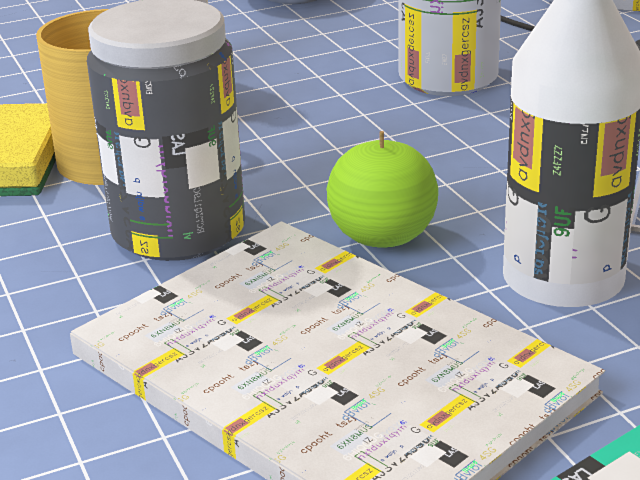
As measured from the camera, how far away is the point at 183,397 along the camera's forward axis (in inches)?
24.08

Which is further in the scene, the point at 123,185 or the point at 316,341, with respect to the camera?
the point at 123,185

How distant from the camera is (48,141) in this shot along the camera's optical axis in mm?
854

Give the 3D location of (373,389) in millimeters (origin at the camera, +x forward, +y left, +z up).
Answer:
(612, -26, -73)

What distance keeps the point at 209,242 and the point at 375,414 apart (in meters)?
0.20

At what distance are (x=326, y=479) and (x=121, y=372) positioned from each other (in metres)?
0.14

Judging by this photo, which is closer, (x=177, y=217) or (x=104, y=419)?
(x=104, y=419)

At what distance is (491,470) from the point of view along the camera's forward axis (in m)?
0.57

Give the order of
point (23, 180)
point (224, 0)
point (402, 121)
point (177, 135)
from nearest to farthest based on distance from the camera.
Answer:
point (177, 135) → point (23, 180) → point (402, 121) → point (224, 0)

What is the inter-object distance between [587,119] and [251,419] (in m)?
0.23

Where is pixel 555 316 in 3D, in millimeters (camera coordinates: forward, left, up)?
(686, -129, -42)

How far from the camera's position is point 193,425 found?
23.95 inches

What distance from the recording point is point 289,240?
0.74 meters

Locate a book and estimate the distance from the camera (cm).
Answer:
[336, 367], 62.9 cm

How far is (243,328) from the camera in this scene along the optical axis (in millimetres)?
662

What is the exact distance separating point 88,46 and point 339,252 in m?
0.26

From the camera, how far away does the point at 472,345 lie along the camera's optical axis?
64.1cm

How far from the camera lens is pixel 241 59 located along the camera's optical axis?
1.02 m
